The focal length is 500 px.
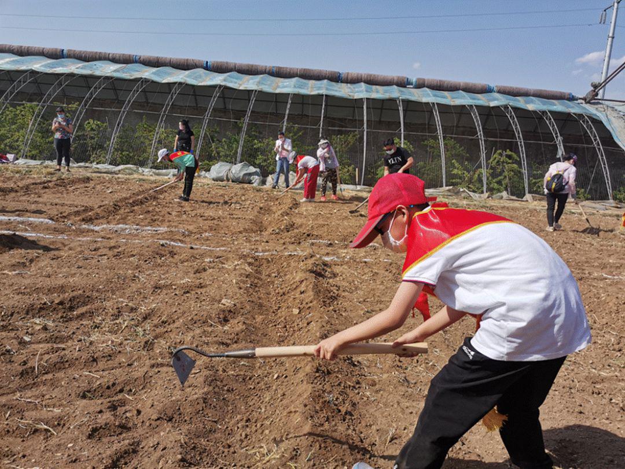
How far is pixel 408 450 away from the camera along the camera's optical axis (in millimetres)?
2049

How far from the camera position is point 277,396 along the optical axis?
129 inches

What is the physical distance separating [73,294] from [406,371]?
2.99m

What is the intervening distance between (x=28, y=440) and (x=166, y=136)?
18.8 metres

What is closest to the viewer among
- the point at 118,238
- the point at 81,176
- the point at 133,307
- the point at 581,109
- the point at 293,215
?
the point at 133,307

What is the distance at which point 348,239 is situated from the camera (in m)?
8.12

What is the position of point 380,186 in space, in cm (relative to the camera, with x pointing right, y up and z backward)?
(28, 20, -207)

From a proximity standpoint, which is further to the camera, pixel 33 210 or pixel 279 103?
pixel 279 103

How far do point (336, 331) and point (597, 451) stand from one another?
199 centimetres

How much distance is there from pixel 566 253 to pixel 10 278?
7831 mm

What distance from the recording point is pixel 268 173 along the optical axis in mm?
20828

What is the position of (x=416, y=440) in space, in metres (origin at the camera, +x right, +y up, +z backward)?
(0.41, -0.82, -2.00)

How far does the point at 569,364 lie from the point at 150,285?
3.79 metres

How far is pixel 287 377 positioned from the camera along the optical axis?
3475 millimetres

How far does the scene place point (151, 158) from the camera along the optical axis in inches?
753

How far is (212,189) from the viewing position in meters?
13.7

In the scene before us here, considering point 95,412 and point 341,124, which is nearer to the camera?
point 95,412

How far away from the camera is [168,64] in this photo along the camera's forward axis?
24.2 m

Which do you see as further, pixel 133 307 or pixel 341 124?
pixel 341 124

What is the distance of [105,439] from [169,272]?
287cm

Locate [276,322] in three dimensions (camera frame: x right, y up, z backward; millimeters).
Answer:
(-320, -784, -4461)

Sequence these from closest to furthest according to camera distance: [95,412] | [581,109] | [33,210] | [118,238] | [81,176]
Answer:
[95,412] < [118,238] < [33,210] < [81,176] < [581,109]

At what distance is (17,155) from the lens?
1880cm
